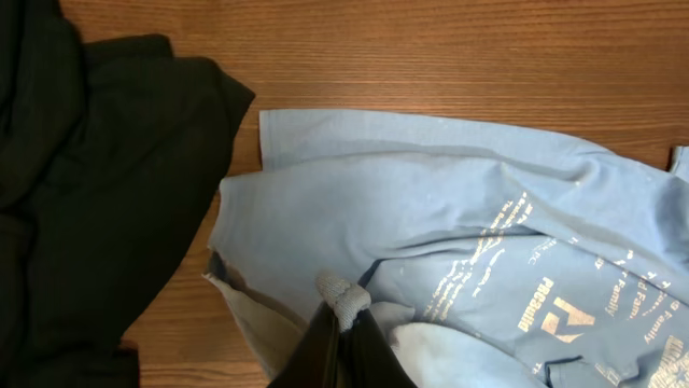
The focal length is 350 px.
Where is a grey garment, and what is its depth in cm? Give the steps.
Position in the image: (520, 225)
Endpoints: (444, 325), (478, 123)
Apparent size = sqrt((478 - 444)**2 + (325 - 123)**2) = 205 px
True size ~ 19.5 cm
Depth = focal length * true size / apparent size = 350 * 19.5 / 205 = 33.3 cm
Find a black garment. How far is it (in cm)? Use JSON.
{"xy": [121, 113], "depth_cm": 29.3}
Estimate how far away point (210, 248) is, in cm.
31.1
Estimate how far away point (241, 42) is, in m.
0.31
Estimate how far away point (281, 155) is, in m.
0.32
